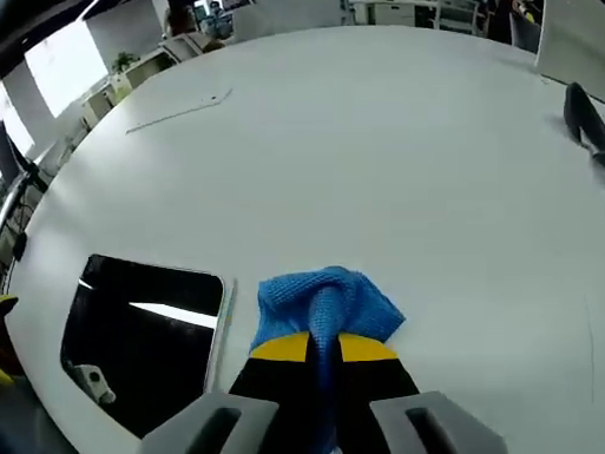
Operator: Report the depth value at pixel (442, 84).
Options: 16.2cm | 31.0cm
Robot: 31.0cm
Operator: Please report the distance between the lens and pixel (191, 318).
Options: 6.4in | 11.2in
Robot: 6.4in
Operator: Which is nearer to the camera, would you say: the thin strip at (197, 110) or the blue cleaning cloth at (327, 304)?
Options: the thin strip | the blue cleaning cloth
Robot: the blue cleaning cloth
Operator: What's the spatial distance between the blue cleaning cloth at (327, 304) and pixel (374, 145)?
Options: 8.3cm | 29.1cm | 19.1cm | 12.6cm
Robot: 19.1cm
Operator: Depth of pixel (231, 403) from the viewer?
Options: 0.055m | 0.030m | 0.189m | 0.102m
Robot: 0.055m
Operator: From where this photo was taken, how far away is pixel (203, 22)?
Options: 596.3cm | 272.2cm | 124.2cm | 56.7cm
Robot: 272.2cm
